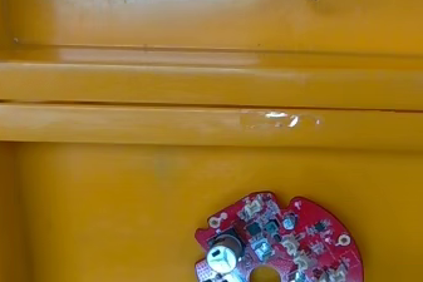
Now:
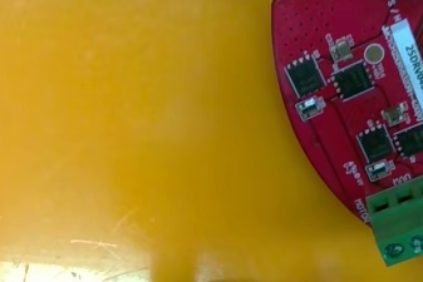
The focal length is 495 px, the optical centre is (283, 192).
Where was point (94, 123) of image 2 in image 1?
out of view
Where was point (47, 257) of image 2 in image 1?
out of view
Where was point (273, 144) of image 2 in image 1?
out of view
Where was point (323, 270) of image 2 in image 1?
out of view
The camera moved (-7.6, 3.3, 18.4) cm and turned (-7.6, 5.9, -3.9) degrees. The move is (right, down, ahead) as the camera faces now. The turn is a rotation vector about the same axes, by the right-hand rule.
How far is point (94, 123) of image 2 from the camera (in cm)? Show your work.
Same point in image 1: out of view, so can't triangulate
Estimated depth ≈ 9.5 cm
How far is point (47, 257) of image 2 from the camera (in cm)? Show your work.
Same point in image 1: out of view, so can't triangulate
Estimated depth ≈ 10.6 cm
